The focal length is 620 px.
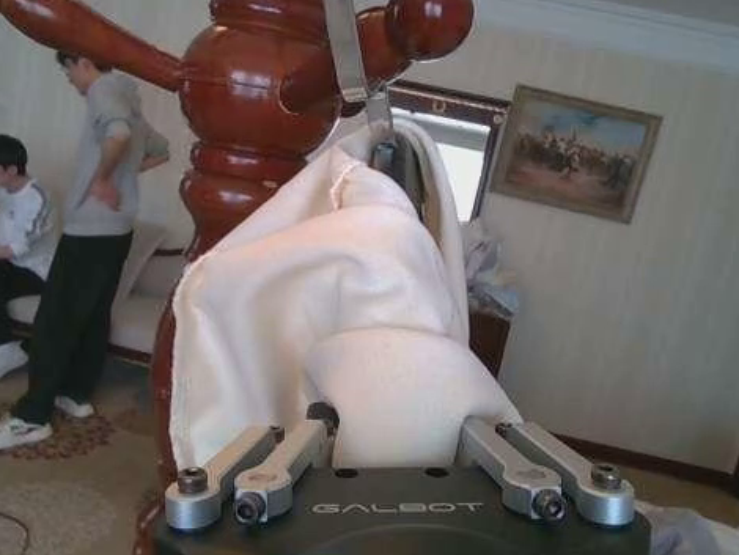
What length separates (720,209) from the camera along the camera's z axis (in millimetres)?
3463

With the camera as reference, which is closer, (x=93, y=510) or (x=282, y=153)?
(x=282, y=153)

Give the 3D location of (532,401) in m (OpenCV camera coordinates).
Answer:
(0.949, 0.727, 3.664)

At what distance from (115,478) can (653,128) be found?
3161 mm

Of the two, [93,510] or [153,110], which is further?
[153,110]

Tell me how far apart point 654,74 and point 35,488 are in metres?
3.517

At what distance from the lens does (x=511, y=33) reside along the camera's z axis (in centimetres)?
337.5

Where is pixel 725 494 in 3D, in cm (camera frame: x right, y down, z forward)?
(199.6, 121.8, 353.8)

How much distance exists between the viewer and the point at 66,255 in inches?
99.01

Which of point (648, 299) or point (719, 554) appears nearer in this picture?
point (719, 554)

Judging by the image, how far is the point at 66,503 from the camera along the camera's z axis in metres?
2.110

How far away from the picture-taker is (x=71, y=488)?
2.207m

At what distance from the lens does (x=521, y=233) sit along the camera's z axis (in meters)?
3.531

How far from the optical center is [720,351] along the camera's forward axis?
3573 millimetres

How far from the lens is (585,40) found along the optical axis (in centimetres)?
336.4

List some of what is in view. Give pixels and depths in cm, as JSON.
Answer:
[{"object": "reddish turned-wood coat stand", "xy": [257, 74], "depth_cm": 30.4}]

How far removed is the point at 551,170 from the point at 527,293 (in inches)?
27.55

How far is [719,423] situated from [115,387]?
3.359 m
